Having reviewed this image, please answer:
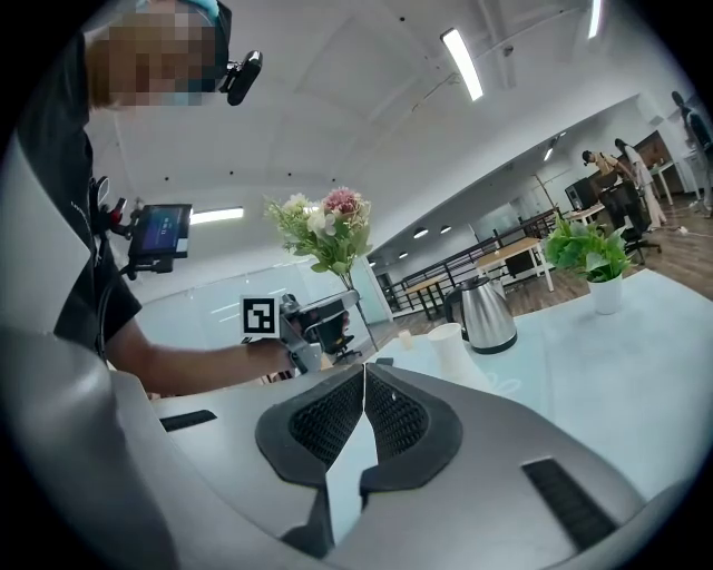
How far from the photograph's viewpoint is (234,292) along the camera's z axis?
2711 mm

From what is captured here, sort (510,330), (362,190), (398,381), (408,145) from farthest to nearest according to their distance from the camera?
(362,190), (408,145), (510,330), (398,381)

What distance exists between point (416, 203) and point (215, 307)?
4631 mm

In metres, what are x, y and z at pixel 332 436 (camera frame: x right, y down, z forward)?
(-0.016, 0.082, 0.072)

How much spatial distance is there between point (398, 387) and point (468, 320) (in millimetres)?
485

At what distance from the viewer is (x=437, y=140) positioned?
8.677 ft

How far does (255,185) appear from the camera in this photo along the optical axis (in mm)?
2519

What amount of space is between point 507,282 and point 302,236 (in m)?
3.817

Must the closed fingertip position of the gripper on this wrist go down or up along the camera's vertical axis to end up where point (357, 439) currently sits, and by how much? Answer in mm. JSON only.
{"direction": "down", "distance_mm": 304}

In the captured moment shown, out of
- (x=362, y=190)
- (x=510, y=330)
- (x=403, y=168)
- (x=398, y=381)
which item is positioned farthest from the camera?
(x=362, y=190)

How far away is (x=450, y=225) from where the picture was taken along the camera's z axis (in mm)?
4304

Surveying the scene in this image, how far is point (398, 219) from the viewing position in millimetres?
4045

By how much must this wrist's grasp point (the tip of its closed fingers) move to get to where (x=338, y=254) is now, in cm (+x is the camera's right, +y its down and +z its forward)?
(-3.4, -10.2, 16.3)

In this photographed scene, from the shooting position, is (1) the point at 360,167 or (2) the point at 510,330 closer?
(2) the point at 510,330

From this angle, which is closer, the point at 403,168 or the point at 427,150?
the point at 427,150

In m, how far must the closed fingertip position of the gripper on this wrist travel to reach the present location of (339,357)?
3.545

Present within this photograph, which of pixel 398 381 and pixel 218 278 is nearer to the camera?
pixel 398 381

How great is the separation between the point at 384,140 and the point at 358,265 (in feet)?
10.651

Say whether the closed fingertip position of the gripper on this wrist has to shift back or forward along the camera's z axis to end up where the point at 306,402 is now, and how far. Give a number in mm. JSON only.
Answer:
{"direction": "back", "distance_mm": 43}

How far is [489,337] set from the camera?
1.302 feet

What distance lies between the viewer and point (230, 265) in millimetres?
2808

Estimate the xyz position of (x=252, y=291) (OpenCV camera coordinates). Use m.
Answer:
(-2.145, 0.124, 2.919)

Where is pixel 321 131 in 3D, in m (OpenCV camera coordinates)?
(-0.689, -2.533, 2.177)

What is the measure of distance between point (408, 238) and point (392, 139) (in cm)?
305.4

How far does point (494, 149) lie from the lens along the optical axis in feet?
6.996

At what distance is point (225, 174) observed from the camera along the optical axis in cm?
203.5

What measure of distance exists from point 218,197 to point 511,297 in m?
5.249
